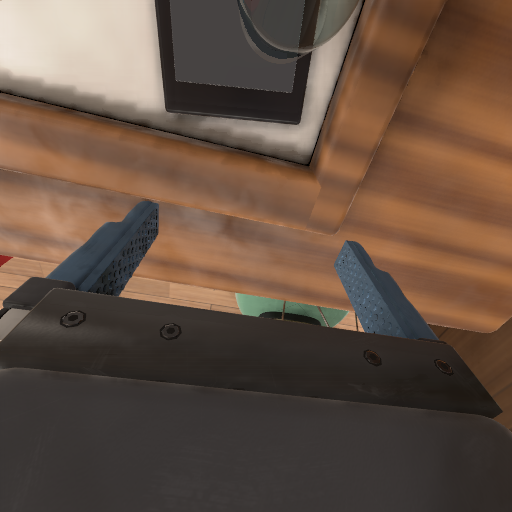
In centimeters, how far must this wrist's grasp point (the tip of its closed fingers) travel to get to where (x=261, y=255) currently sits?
12.1

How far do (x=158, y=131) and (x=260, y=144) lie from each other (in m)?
0.08

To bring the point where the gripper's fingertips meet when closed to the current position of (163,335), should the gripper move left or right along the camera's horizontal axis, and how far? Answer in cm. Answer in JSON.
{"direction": "left", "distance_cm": 1.9}

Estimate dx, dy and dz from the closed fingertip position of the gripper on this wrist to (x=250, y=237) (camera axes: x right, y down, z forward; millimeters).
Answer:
(-4, -7, 108)

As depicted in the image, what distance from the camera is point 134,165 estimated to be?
7.31 inches

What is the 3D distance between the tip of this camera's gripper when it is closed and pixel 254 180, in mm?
62

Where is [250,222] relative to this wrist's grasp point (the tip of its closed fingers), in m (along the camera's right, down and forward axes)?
(-0.004, -0.022, 0.098)

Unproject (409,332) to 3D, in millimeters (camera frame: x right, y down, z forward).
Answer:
(58, 29, 96)

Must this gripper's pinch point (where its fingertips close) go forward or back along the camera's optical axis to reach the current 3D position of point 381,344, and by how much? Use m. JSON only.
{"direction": "back", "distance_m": 0.083}

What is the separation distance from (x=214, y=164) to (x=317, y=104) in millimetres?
88

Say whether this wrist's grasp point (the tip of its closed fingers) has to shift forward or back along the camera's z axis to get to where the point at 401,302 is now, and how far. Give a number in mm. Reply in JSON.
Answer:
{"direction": "back", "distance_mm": 42}

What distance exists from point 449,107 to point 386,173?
6.2cm

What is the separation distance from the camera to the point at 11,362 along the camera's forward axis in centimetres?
4.6

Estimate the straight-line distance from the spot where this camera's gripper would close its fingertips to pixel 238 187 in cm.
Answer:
6.2

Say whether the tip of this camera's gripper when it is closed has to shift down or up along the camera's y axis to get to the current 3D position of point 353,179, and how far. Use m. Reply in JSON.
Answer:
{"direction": "up", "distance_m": 0.047}

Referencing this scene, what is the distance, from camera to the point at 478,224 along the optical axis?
25.5 centimetres

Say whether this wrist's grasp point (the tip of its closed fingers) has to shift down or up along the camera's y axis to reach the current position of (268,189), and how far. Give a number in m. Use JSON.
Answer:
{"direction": "up", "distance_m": 0.040}

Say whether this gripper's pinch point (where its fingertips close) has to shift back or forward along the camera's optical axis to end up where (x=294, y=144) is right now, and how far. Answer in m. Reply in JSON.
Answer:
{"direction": "forward", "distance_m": 0.049}

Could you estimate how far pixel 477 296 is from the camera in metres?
0.31

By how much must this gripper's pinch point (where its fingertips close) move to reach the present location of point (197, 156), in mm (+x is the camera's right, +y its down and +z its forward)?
(-41, -61, 31)
